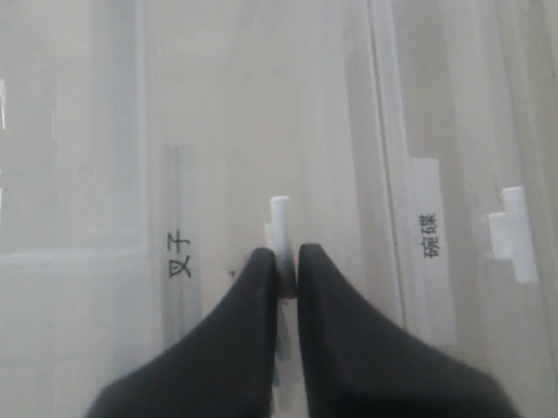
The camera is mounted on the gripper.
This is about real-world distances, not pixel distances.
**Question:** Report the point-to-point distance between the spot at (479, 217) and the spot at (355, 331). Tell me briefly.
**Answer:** I'd say 12.0 cm.

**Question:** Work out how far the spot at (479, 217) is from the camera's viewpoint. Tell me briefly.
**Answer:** The depth is 17.2 cm.

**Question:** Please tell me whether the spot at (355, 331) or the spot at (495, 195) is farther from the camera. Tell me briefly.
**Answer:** The spot at (495, 195), I'd say.

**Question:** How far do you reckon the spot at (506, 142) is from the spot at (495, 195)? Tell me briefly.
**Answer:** About 2.2 cm.

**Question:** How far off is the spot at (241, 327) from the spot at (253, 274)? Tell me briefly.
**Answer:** Around 2.4 cm, point to point.

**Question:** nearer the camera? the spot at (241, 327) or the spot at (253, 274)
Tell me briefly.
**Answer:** Should be the spot at (241, 327).

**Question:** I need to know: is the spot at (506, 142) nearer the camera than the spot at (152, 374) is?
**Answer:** No.

